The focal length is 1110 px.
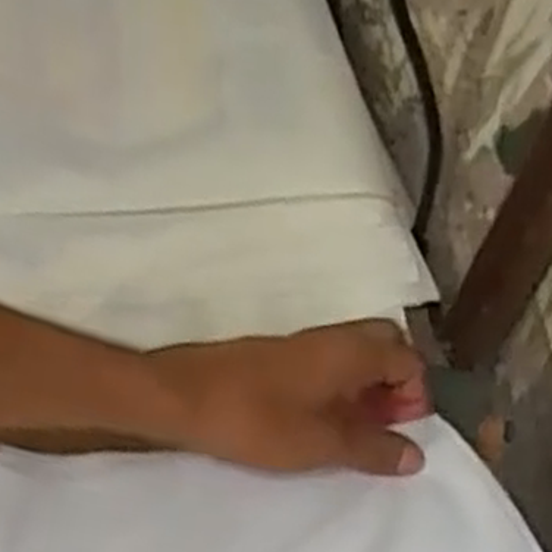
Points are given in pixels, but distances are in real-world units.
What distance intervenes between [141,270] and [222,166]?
8.4cm

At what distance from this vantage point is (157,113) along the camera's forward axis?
69.8 centimetres

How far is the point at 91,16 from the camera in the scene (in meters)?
0.73

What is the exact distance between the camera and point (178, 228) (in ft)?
2.17

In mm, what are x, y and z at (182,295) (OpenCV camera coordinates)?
(-55, 12, 655)

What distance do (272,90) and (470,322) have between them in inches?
7.85

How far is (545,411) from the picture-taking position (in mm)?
613

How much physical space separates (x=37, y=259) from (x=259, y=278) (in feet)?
0.43

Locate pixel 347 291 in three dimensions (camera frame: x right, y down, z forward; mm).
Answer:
(42, 10, 667)

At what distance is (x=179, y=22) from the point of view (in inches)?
28.91

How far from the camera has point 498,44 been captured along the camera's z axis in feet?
2.00

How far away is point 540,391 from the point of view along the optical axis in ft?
2.02

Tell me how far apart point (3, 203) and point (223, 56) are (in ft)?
0.58

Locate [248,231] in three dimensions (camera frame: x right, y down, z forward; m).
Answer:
(-0.017, -0.026, 0.670)

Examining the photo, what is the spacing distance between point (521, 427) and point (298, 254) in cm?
16.4

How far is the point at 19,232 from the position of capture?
0.65 m

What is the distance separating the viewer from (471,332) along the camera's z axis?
0.65 m
